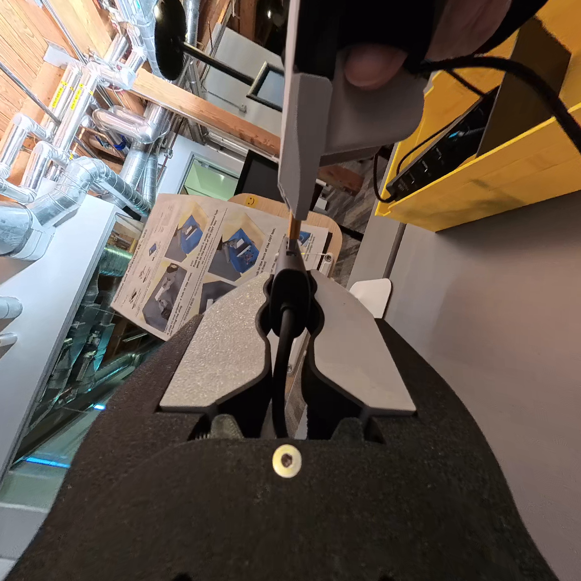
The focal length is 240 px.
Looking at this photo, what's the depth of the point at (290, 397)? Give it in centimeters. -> Approx. 285.1 centimeters.
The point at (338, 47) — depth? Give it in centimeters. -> Approx. 8.6 centimeters.
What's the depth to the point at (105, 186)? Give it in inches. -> Approx. 100.3 inches.
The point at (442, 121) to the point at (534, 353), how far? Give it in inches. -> Approx. 14.9 inches.
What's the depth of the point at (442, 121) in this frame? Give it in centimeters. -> Approx. 39.7 centimeters.
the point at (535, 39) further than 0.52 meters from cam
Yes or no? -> No.
